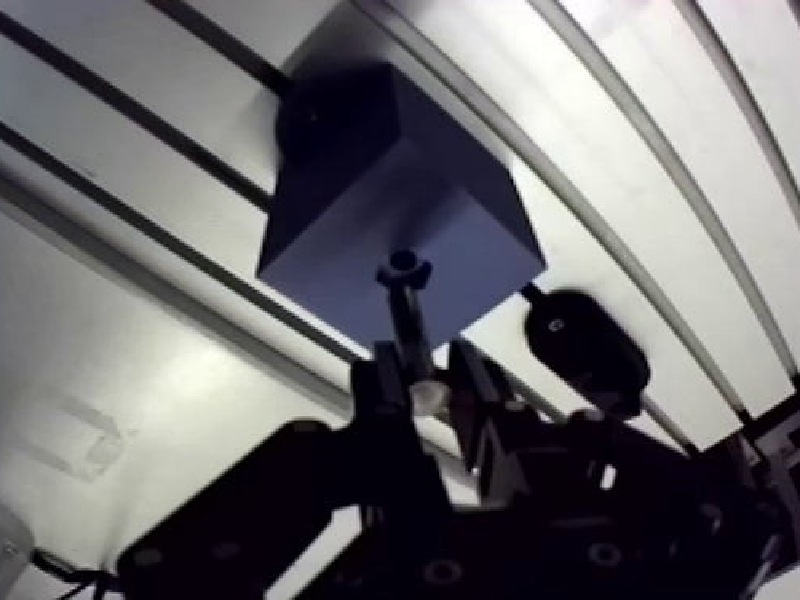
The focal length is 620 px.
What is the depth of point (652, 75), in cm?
21.9
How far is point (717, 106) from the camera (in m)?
0.223
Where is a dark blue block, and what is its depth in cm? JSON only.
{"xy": [395, 185], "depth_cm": 18.9}
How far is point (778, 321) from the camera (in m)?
0.304
